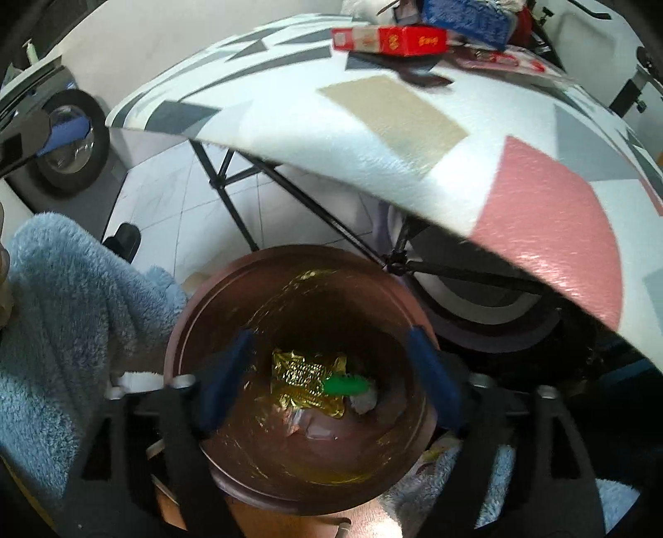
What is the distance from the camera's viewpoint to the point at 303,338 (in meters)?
0.408

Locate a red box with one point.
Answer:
(394,39)

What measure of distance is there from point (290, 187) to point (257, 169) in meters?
0.092

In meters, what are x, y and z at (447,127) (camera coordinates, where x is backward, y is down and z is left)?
(-0.095, -0.062, -0.052)

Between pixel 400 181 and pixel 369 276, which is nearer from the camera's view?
pixel 400 181

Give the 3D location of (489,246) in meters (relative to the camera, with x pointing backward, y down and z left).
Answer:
(-0.076, -0.006, -0.054)

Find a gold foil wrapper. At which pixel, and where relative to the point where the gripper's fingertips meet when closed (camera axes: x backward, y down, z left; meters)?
[302, 377], offset (-0.262, 0.148, 0.050)

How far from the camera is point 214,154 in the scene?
926 millimetres

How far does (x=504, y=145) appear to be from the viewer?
3.45 inches

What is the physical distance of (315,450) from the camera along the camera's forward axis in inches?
12.81

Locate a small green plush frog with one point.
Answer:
[346,385]

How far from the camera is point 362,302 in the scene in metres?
0.284

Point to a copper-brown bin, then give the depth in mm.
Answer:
[199, 331], 246 mm

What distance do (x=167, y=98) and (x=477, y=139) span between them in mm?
267

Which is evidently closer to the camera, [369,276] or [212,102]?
[212,102]

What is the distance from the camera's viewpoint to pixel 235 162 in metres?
0.887

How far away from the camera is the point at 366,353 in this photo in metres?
0.393

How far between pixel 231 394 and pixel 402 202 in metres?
0.094

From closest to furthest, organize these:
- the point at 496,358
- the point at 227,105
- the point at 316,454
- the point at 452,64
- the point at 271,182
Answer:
1. the point at 227,105
2. the point at 452,64
3. the point at 316,454
4. the point at 496,358
5. the point at 271,182

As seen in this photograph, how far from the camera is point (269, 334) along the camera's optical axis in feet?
1.217

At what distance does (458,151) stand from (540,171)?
4.2 cm
